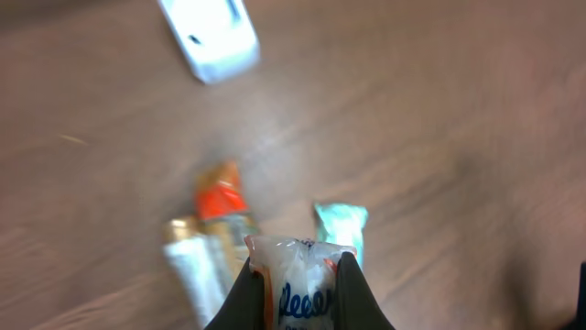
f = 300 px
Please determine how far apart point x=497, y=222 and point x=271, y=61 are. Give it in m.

About 0.453 meters

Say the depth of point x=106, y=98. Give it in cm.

About 40.6 centimeters

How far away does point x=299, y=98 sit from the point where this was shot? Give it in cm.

About 45.4 centimeters

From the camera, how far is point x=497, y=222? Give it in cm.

About 49.2 centimeters

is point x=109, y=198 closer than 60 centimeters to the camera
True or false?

True

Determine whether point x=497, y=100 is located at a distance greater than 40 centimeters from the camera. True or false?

True

